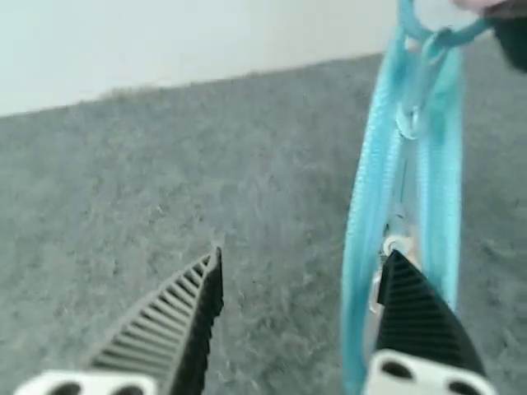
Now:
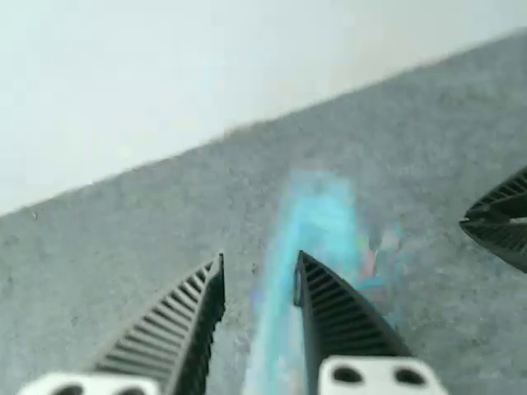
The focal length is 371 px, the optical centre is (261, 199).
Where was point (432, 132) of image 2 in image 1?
[344, 129]
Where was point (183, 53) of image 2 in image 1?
out of view
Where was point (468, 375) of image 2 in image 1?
out of view
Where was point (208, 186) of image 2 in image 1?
[71, 157]
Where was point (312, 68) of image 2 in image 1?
[223, 38]
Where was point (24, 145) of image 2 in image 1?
out of view
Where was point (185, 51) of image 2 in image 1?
out of view
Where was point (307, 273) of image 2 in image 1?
on the gripper
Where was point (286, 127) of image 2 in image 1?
[184, 99]
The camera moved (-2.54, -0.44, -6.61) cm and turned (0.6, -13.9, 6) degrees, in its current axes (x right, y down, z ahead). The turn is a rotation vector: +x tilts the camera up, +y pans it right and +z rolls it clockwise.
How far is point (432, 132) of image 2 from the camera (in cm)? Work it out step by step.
In image 1: (344, 129)
Lens distortion: small
Corrected for the turn = (344, 129) rotated by (-0.6, 13.9, -6) degrees = (437, 113)
Disparity in y = 113 - 132 = -19 px
Pixels from centre = 113 - 199 = -86 px
Depth = (focal length * move down - pixels from centre * move ahead) / disparity = (371 * (-0.44) - (-86) * (-6.61)) / (-19) = (-163.24 - 568.46) / (-19) = -731.7 / (-19) = 38.5 cm
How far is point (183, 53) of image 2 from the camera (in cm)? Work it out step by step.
In image 1: out of view, so can't triangulate
Depth ≈ 45.8 cm
